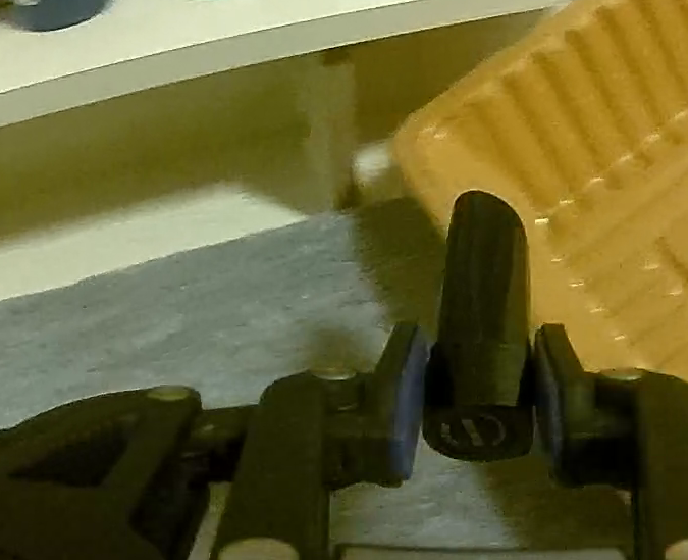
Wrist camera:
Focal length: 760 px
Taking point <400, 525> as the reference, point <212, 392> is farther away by 4.1 cm.
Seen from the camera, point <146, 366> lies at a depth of 26.1 cm.
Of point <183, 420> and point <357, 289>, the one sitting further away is point <357, 289>.
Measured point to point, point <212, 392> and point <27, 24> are 15.1 cm apart.
